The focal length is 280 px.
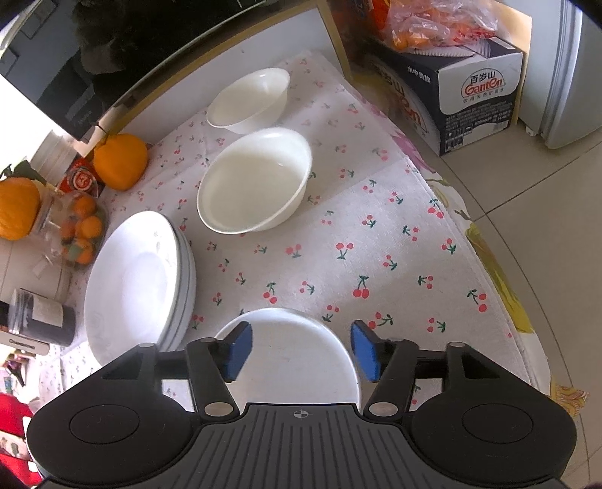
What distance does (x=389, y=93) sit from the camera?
57.6 cm

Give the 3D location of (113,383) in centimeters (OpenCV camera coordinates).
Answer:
(-5.0, 3.3, 5.7)

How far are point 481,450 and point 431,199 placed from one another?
20.5cm

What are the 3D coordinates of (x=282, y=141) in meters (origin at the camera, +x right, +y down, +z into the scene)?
(-0.019, -0.111, 0.247)

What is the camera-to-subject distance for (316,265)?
0.754 feet

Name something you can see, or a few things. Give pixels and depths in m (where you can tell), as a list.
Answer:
- cardboard box [477, 97]: 0.419 m
- dark jar [41, 316]

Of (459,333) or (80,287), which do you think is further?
(80,287)

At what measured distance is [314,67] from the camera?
333mm

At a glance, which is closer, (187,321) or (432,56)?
(187,321)

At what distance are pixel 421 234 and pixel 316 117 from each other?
186 millimetres

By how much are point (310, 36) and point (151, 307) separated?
475 millimetres

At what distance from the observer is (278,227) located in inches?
10.10

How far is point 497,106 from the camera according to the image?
0.44 metres

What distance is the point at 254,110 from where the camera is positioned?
1.126 ft

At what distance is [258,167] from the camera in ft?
0.91

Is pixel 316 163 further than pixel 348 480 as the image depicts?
Yes

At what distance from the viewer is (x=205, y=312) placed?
253mm

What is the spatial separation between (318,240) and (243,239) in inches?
3.01
